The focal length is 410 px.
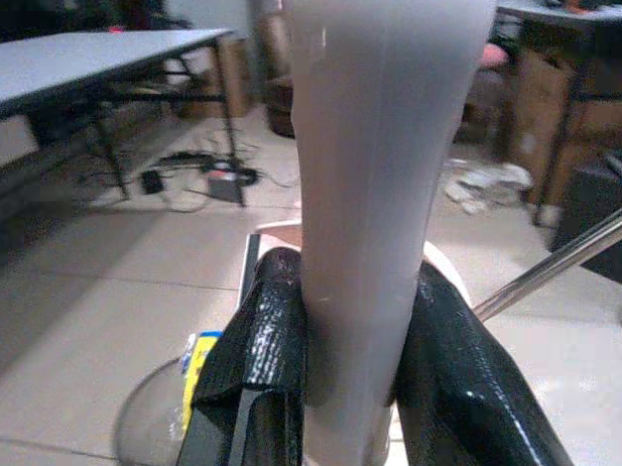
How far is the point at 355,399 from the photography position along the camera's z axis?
7.5 cm

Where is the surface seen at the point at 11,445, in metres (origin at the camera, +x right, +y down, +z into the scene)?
(-0.610, 0.433, 0.826)

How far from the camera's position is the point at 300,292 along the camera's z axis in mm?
71

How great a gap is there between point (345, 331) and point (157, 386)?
725mm

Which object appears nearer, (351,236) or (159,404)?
(351,236)

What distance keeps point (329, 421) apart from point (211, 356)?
3.2 cm

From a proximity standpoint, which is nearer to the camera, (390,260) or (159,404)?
(390,260)

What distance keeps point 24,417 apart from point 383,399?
3.499ft

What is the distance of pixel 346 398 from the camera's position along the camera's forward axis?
75mm

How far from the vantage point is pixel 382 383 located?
7.5cm

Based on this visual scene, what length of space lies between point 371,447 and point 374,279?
1.89 inches

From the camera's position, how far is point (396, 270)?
0.200ft

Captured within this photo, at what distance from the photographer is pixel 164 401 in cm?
70.6

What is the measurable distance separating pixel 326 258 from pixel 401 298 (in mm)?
14

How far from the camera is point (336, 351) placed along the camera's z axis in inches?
2.74

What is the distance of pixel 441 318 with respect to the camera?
0.066 metres

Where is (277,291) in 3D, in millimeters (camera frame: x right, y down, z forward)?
(-6, 10, 69)

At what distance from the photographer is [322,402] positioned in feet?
0.255

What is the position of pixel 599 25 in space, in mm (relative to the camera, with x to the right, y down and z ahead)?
(743, -536, 1035)

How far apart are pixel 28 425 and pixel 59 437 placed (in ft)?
0.260
